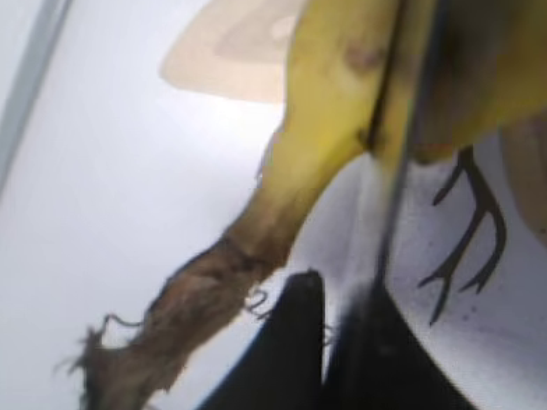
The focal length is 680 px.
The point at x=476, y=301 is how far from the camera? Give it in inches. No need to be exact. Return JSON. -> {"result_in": 7}
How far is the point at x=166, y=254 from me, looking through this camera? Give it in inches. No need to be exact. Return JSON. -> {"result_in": 8}
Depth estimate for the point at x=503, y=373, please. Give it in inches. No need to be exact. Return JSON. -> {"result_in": 7}
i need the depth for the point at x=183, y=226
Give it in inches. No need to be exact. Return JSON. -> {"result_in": 8}
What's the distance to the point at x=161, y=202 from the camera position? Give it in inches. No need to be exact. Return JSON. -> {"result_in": 8}
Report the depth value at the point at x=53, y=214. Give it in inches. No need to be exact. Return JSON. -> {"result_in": 8}
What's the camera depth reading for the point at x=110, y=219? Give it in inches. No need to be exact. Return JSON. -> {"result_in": 8}
